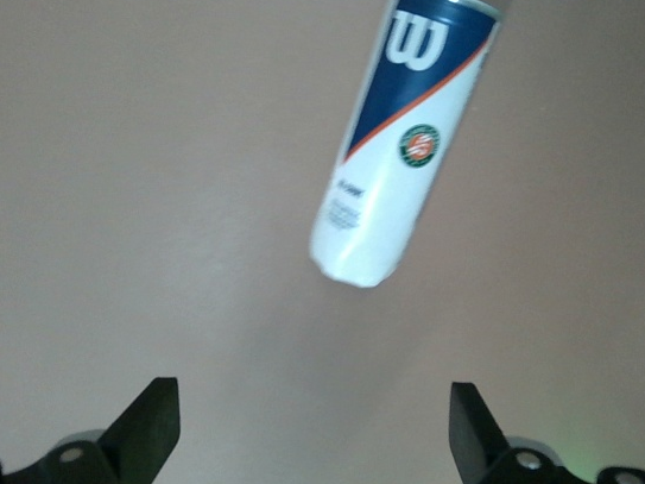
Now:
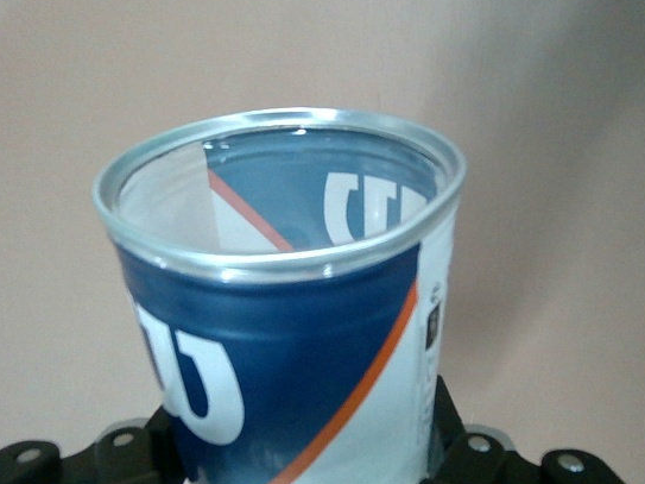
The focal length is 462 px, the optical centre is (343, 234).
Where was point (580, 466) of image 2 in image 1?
on the gripper
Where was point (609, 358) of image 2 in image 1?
[599, 27]
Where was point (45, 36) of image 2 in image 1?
out of view
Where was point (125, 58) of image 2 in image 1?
out of view
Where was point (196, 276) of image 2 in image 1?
moved
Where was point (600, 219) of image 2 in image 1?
out of view
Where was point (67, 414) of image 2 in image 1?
[89, 169]
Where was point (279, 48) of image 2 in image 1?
out of view
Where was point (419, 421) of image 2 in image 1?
moved
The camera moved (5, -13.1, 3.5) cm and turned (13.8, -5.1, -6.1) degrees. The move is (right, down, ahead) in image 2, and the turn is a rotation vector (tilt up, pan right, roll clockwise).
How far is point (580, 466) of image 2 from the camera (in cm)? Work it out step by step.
In image 1: it moves with the camera, so can't triangulate
Depth ≈ 10.0 cm
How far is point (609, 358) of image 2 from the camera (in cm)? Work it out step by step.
In image 1: (599, 27)
Lens distortion: small
Corrected for the turn = (599, 27) rotated by (-13.8, 5.1, 6.1) degrees = (650, 171)
Parallax in y = 171 - 358 = -187 px
Pixels from centre = 171 - 234 = -63 px
Depth = (focal length × move down - pixels from centre × move ahead) / parallax = (462 × (-13.1) - (-63) × 3.5) / (-187) = (-6052.2 - (-220.5)) / (-187) = -5831.7 / (-187) = 31.2 cm
